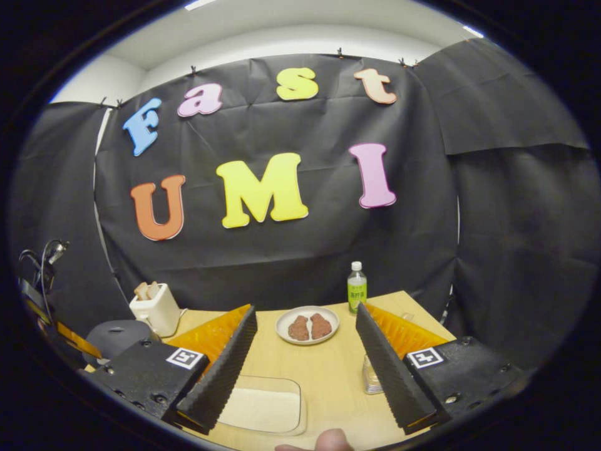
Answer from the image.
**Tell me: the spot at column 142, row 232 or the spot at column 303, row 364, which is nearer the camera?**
The spot at column 303, row 364 is closer to the camera.

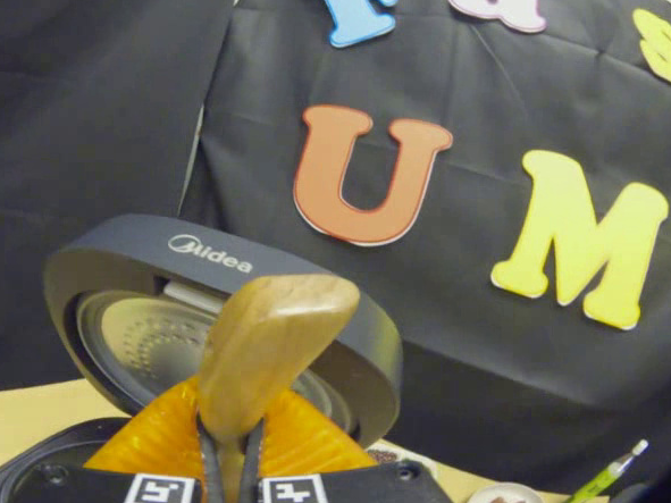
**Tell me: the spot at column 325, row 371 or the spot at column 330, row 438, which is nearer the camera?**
The spot at column 330, row 438 is closer to the camera.

